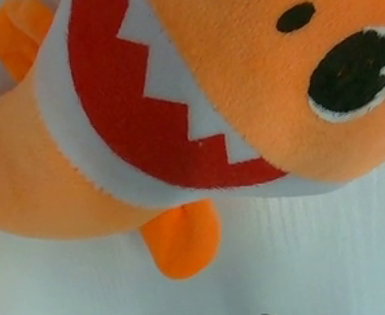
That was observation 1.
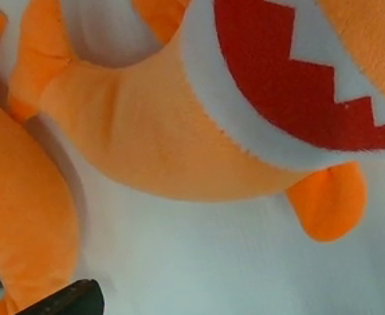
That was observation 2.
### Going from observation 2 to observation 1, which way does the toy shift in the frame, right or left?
left

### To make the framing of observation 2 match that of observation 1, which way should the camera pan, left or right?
right

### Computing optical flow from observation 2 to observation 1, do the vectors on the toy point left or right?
left

